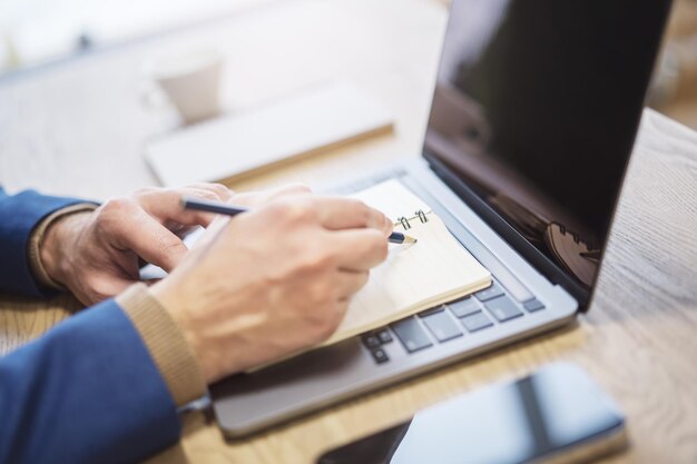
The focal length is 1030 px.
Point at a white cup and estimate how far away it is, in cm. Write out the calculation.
Position in the image: (187, 84)
Edges: (146, 75), (219, 90)
Apparent size = sqrt((219 - 146)^2 + (90 - 75)^2) = 75 px
Actual size ≈ 6.6 cm
Depth = focal length * actual size / apparent size = 1030 * 6.6 / 75 = 90.6 cm
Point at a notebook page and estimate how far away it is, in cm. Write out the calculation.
Position in the image: (411, 266)
Edges: (334, 342), (437, 216)
Apparent size = sqrt((437 - 334)^2 + (342 - 216)^2) = 163 px
Actual size ≈ 9.7 cm
Depth = focal length * actual size / apparent size = 1030 * 9.7 / 163 = 61.3 cm
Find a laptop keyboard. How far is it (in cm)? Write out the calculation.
Position in the image: (449, 323)
Edges: (366, 347), (536, 298)
Apparent size = sqrt((536 - 366)^2 + (347 - 298)^2) = 177 px
Actual size ≈ 10.1 cm
Depth = focal length * actual size / apparent size = 1030 * 10.1 / 177 = 58.8 cm
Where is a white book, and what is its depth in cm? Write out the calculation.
Position in the image: (267, 135)
Edges: (151, 166), (381, 106)
Apparent size = sqrt((381 - 151)^2 + (166 - 106)^2) = 238 px
Actual size ≈ 19.9 cm
Depth = focal length * actual size / apparent size = 1030 * 19.9 / 238 = 86.1 cm
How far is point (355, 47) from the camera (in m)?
1.05
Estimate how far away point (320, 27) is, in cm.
113.0
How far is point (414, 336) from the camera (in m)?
0.58
